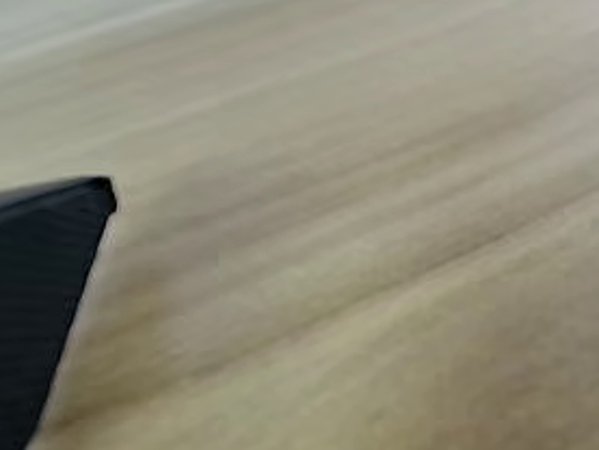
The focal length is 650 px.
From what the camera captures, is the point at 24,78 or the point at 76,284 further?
the point at 24,78

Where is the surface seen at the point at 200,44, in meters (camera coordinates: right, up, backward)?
(-0.021, 0.038, -0.137)

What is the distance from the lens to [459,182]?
0.370ft

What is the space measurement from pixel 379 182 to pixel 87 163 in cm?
5.3

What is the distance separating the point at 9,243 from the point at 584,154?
93 mm

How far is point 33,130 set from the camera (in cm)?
12.9

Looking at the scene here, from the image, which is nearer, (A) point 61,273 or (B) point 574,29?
(A) point 61,273

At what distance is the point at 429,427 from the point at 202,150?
0.204ft

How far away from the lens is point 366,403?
97 millimetres

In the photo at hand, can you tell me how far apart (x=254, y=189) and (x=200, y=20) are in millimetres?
47

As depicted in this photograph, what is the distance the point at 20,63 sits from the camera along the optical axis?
0.452 ft

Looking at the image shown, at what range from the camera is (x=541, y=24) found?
0.133 metres

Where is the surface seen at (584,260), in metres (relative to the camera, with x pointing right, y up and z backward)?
(0.046, -0.006, -0.103)

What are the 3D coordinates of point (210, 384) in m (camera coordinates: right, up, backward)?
(-0.013, -0.023, -0.100)

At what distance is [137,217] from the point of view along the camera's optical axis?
0.116m

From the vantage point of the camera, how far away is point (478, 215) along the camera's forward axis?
4.35 inches

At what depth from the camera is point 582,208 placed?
11.0 cm

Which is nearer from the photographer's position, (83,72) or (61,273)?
(61,273)

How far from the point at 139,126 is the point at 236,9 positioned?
36mm

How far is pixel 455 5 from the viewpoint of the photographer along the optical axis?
0.455ft
